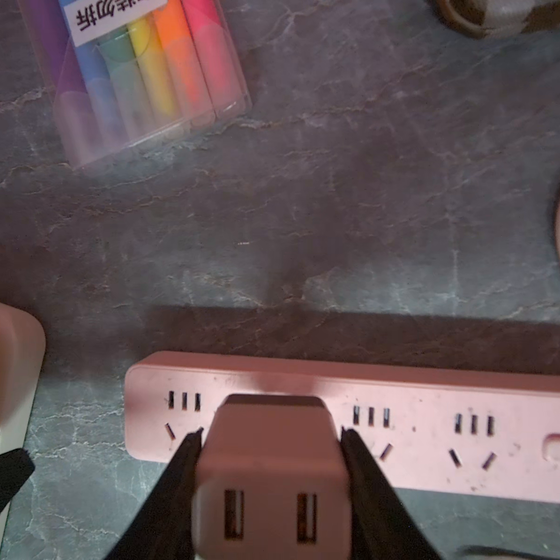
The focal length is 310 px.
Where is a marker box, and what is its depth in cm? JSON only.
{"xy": [138, 63], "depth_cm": 15.5}
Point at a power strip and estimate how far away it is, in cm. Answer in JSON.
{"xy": [543, 438], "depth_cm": 13.0}
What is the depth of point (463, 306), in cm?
15.7
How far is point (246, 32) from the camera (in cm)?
16.2
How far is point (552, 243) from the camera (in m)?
0.152
